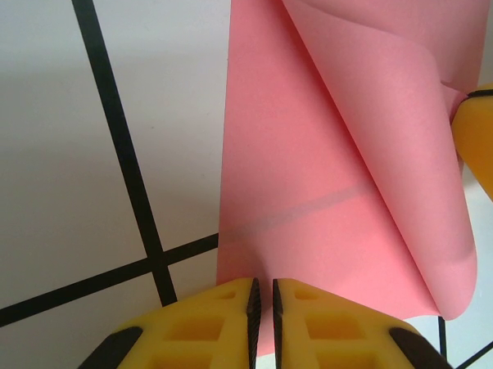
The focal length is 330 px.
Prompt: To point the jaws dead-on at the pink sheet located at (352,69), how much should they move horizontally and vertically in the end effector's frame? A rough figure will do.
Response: Adjust 2 centimetres right and 6 centimetres up.

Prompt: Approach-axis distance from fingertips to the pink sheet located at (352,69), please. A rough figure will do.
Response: Looks like 2 centimetres.

